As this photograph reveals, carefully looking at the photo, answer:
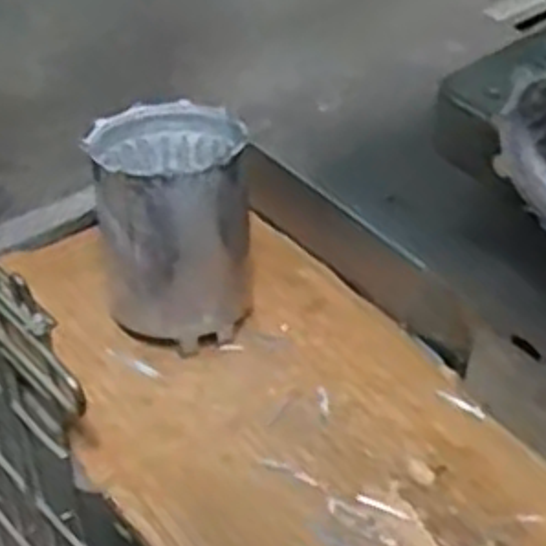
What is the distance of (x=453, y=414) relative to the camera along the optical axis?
61.2 cm

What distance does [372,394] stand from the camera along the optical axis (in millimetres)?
628

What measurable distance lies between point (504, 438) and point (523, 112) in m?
0.177

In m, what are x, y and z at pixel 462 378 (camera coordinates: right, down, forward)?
(0.111, 0.061, 0.642)

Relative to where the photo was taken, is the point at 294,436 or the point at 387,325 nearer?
the point at 294,436

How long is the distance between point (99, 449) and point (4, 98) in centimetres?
26.0

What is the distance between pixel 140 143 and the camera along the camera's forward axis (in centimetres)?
65.2

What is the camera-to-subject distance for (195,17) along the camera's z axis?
2.507 feet

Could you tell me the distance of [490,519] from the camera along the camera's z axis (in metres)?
0.568

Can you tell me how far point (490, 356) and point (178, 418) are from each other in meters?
0.176

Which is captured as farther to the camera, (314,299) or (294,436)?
(314,299)

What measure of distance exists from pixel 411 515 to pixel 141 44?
37.7cm

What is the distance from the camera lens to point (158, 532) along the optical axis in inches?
21.66

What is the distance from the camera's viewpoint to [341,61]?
2.891 feet

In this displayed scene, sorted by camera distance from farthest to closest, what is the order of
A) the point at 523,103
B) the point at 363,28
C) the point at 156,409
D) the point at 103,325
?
the point at 363,28 > the point at 103,325 > the point at 156,409 > the point at 523,103

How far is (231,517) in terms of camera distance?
56.1 centimetres

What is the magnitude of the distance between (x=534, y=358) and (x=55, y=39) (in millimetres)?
368

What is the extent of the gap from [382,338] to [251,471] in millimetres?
127

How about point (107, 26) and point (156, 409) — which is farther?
point (107, 26)

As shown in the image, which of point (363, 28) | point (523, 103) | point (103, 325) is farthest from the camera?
point (363, 28)

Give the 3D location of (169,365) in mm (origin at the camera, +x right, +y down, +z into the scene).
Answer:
(-62, 55, 645)

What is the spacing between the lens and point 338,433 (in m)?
0.611

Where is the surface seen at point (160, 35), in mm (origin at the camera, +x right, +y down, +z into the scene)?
(-80, -167, 756)
